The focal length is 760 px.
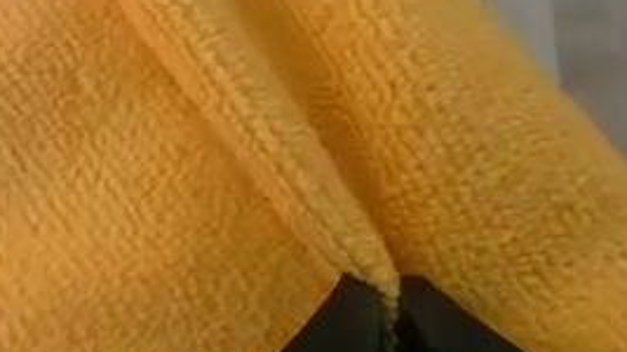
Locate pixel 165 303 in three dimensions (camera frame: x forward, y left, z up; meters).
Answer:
(0.110, 0.021, -0.018)

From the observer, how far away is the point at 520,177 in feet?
0.349

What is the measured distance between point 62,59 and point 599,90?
0.087 meters

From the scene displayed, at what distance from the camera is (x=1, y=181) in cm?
11.5

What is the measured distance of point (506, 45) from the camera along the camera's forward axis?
0.112 meters

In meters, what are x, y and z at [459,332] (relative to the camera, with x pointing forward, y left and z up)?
(0.085, -0.016, -0.017)

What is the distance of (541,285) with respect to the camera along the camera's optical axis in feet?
0.341

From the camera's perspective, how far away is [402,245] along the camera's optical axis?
106 millimetres

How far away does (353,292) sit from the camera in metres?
0.098

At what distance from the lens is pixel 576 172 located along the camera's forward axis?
107 millimetres

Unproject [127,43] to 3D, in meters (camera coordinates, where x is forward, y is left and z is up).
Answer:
(0.120, 0.029, 0.021)

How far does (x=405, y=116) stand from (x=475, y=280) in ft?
0.082

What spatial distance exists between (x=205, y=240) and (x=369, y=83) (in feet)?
0.109

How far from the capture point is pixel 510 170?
0.106 metres

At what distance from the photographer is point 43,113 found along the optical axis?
0.386 ft

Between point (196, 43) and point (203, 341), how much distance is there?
4.3cm

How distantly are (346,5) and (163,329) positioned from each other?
5.4cm

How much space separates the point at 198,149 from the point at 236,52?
0.016 meters
